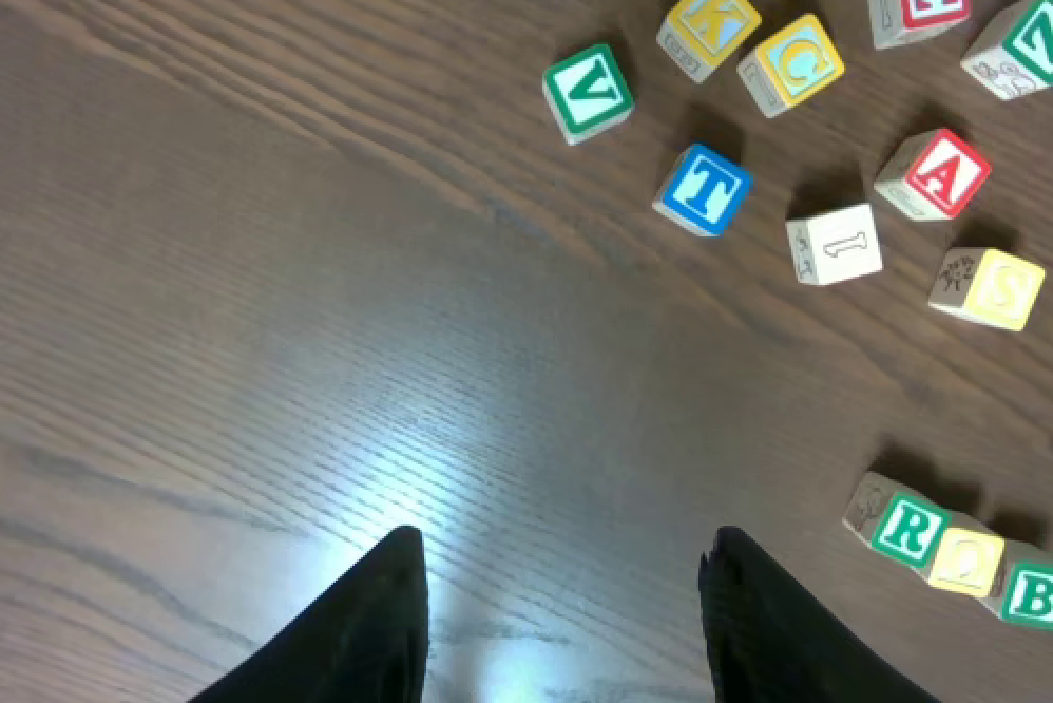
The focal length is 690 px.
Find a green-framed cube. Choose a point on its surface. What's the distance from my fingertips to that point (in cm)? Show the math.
Where the fingertips would meet: pixel (553, 567), depth ≈ 9.5 cm
Green-framed cube: pixel (585, 89), depth ≈ 28.9 cm
Forward = object depth - fingertip depth = 28.9 - 9.5 = 19.4 cm
Right of the fingertips ≈ 1.2 cm
Down from the fingertips ≈ -13.2 cm
Total distance = sqrt(forward^2 + right^2 + down^2) = sqrt(19.4^2 + 1.2^2 + (-13.2)^2) = 23.5 cm
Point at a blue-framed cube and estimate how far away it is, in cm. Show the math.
Position in the image: (707, 186)
Edges: (684, 226), (724, 156)
Span in the image = sqrt((724 - 684)^2 + (226 - 156)^2) = 81 px
Physical span ≈ 3.4 cm
Depth = focal length * physical span / span in the image = 690 * 3.4 / 81 = 29.0 cm
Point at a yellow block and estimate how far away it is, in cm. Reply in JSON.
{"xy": [712, 15], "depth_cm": 28.6}
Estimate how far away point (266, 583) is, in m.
0.344
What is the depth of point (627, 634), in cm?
35.1
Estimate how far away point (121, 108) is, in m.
0.315
